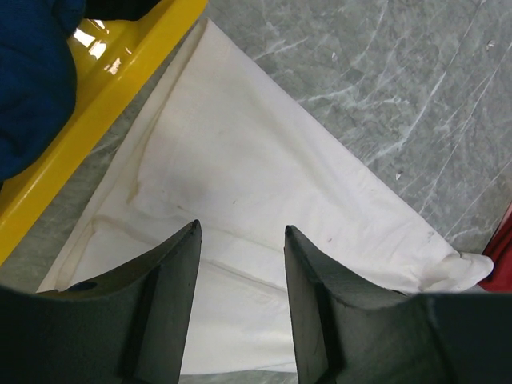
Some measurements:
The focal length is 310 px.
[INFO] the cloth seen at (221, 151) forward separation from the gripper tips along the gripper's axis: 9.7 cm
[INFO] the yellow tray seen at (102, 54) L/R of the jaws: left
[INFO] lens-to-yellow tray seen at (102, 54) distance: 17.6 cm
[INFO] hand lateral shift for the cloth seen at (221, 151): 2.1 cm to the left
